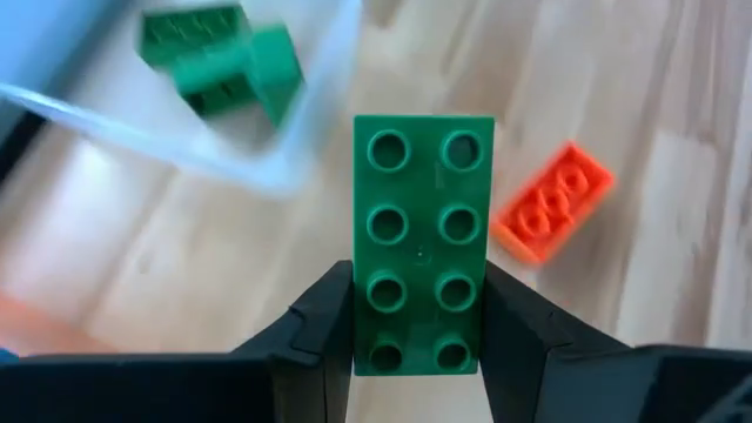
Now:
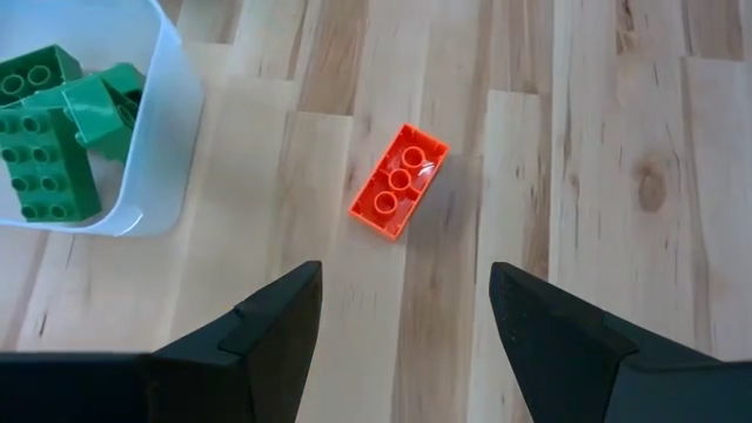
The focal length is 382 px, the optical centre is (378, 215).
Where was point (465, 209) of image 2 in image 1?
[613, 252]
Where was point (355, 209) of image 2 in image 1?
[502, 222]
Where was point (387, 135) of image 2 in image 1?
[541, 151]
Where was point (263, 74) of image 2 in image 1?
[417, 65]
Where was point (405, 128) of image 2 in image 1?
[570, 148]
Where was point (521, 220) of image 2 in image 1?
[677, 279]
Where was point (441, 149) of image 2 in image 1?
[602, 179]
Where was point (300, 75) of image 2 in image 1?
[455, 72]
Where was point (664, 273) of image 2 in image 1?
out of view
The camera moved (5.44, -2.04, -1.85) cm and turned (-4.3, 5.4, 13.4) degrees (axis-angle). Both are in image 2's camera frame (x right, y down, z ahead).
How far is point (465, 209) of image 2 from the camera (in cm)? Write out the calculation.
Match in image 1: (613, 252)
Lens distortion: small
With the camera's turn undone = (613, 252) rotated by (4.3, -5.4, -13.4) degrees = (565, 174)
Shift in x = 565 - 465 = 100 px
Pixels from centre = 565 - 378 = 187 px
Depth = (focal length × move right - pixels from centre × move ahead) / shift = (382 × 5.44 - 187 × (-1.85)) / 100 = (2078.08 - (-345.95)) / 100 = 2424.03 / 100 = 24.2 cm
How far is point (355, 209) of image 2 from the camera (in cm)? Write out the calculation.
Match in image 1: (502, 222)
Lens distortion: small
With the camera's turn undone = (502, 222) rotated by (4.3, -5.4, -13.4) degrees = (459, 170)
Shift in x = 459 - 355 = 104 px
Pixels from centre = 459 - 378 = 81 px
Depth = (focal length × move right - pixels from centre × move ahead) / shift = (382 × 5.44 - 81 × (-1.85)) / 104 = (2078.08 - (-149.85)) / 104 = 2227.93 / 104 = 21.4 cm
